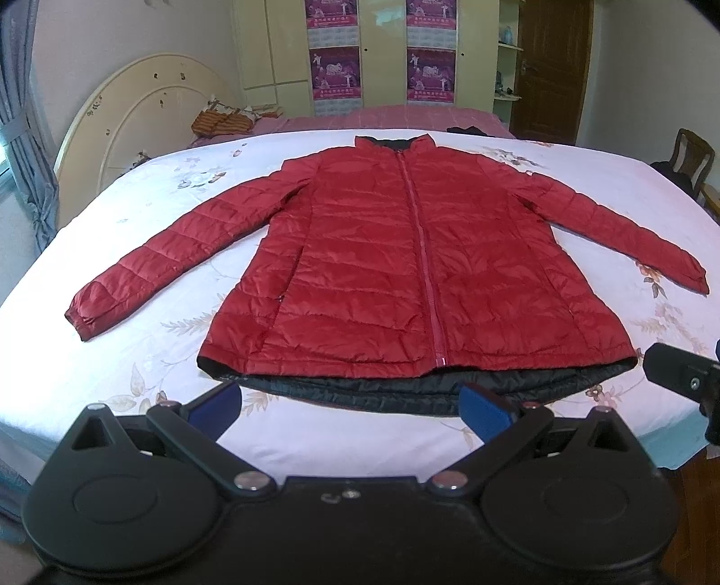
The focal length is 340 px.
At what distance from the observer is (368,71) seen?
213.9 centimetres

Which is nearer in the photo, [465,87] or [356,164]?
[356,164]

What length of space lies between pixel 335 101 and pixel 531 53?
1.961m

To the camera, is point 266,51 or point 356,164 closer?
point 356,164

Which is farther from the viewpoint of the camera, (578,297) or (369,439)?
(578,297)

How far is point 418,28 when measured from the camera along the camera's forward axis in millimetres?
1839

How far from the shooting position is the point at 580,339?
0.301 meters

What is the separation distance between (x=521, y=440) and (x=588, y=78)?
390.7 centimetres

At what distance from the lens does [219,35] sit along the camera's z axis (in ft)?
5.486

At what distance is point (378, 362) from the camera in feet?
0.964

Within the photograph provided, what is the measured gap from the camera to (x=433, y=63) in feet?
6.716

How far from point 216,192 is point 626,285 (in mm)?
744

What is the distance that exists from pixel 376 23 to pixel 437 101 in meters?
0.816

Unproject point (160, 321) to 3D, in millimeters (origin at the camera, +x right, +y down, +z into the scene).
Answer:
(-235, 20, 360)

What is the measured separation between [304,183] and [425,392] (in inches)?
17.10

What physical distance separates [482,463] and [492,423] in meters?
0.046

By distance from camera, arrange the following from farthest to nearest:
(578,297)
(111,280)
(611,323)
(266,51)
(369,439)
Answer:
(266,51)
(111,280)
(578,297)
(611,323)
(369,439)

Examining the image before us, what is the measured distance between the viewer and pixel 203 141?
5.380ft

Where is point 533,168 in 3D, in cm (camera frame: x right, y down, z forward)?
(41.7, -31.7, 65.0)

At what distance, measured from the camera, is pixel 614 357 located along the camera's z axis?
0.278m

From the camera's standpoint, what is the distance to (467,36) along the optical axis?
1.833 metres

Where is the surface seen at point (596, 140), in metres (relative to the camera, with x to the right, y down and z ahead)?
(2.486, -1.691, 2.430)

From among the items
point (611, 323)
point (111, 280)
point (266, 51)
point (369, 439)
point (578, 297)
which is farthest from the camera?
point (266, 51)
